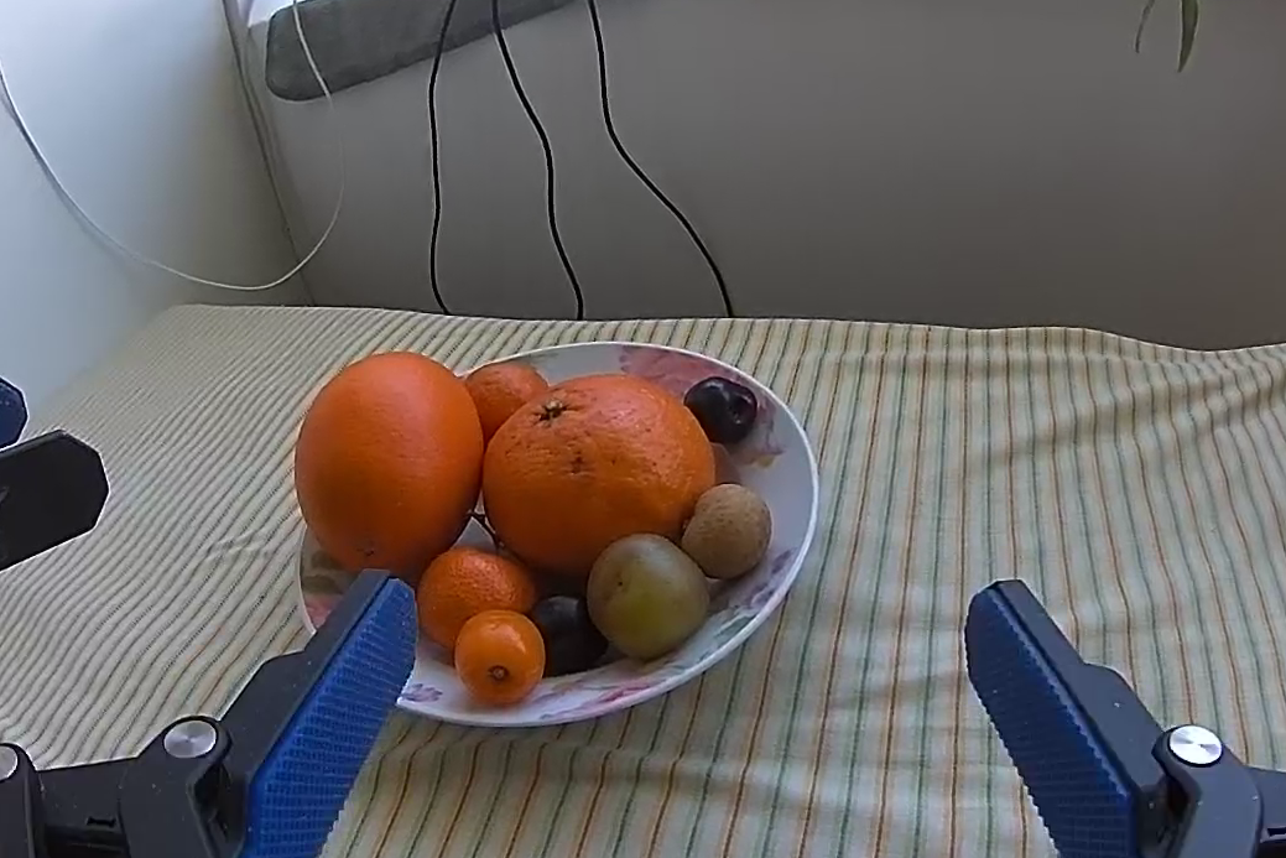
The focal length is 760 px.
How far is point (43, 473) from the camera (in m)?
0.099
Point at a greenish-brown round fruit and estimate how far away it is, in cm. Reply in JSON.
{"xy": [643, 592], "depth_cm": 19.3}
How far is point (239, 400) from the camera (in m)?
0.382
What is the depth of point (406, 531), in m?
0.214
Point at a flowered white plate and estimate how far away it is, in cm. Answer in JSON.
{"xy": [774, 458], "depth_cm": 25.6}
